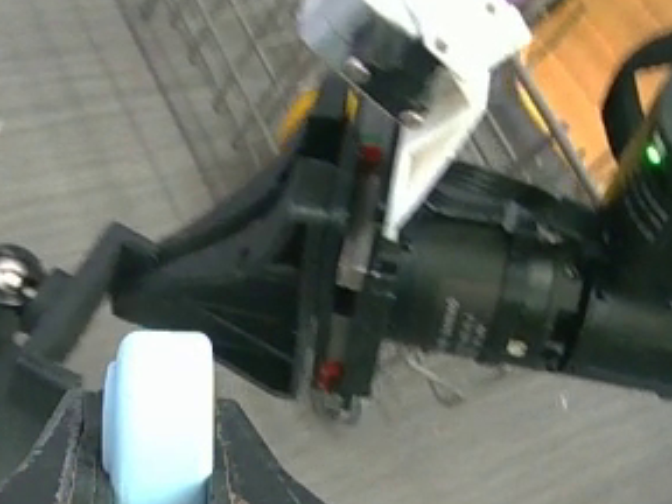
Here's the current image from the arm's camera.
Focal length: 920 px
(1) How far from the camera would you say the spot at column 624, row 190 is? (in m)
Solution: 0.257 m
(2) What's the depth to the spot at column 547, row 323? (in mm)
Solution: 287 mm
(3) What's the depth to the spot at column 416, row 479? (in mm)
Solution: 566 mm
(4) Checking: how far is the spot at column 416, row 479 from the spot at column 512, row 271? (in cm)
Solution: 31.1 cm
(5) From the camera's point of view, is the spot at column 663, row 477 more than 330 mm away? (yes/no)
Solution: yes
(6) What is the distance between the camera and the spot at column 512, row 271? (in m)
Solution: 0.285 m
